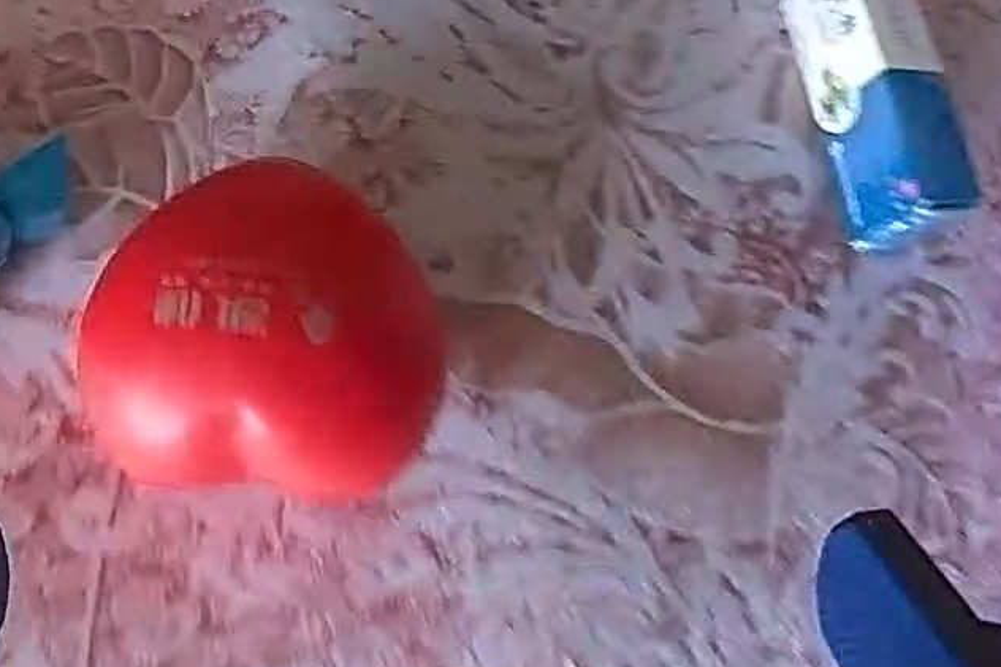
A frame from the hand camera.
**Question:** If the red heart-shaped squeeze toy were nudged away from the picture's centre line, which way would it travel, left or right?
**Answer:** left

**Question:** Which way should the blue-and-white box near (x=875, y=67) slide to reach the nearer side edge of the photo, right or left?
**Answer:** right

